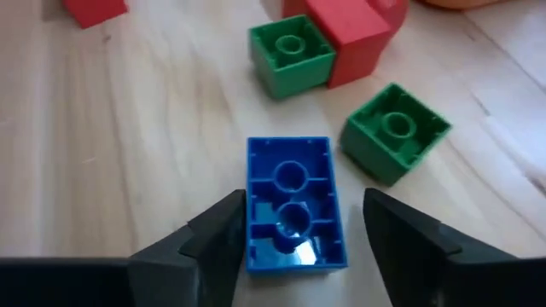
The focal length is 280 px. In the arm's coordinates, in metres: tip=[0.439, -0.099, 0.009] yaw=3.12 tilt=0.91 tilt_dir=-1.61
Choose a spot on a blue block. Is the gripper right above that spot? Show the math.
Blue block: at (292, 203)
Spot straight below the gripper: (304, 201)
Gap right in the picture ≈ -0.006 m
Gap up in the picture ≈ -0.006 m
Picture right, in the arm's axes = (cos(yaw), sin(yaw)) = (cos(3.12), sin(3.12)) = (-1.000, 0.022)
Picture up, in the arm's axes = (-sin(yaw), cos(yaw)) = (-0.022, -1.000)
Move = gap right · picture right + gap up · picture up = -0.006 · (-1.000, 0.022) + (-0.006) · (-0.022, -1.000) = (0.006, 0.006) m
New position = tip + move = (0.439, -0.099) + (0.006, 0.006) = (0.445, -0.093) m
Length of the move = √(0.006² + 0.006²) = 0.008 m
Lined up (within 0.02 m)? 0.008 < 0.02, so yes
